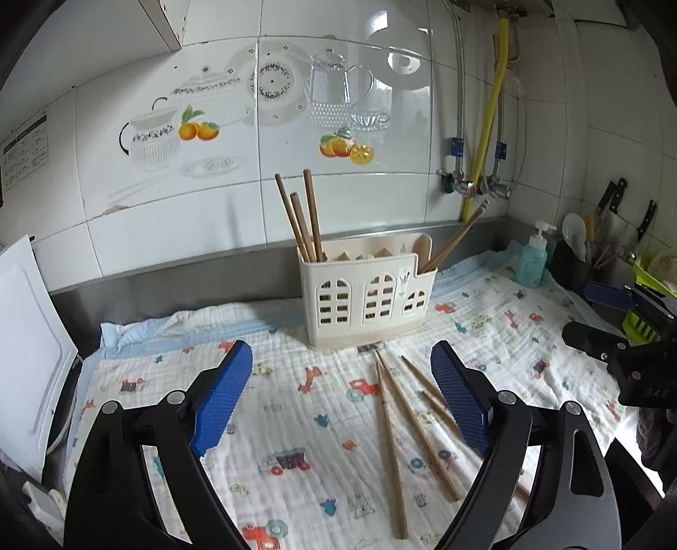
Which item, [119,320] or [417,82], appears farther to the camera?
[417,82]

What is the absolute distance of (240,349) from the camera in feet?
0.339

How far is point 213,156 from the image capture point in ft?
1.090

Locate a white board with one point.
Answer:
(30, 351)

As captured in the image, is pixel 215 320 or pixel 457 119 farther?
pixel 457 119

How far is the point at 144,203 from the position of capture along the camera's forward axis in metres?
0.315

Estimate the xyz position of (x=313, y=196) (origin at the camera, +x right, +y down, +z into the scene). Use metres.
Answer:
(-0.029, -0.078, 0.256)

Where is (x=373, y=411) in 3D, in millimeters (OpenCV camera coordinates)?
(37, 162, 276)

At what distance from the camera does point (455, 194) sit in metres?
0.537

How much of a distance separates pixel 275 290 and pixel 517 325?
44.6 centimetres

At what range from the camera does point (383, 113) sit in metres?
0.396

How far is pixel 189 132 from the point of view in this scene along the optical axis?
29.9cm

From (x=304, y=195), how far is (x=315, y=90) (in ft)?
0.596

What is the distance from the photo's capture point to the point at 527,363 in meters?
0.315

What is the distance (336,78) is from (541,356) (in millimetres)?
567

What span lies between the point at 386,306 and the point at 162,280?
35.9 cm

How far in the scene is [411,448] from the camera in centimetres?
22.8

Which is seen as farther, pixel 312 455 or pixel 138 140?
pixel 138 140
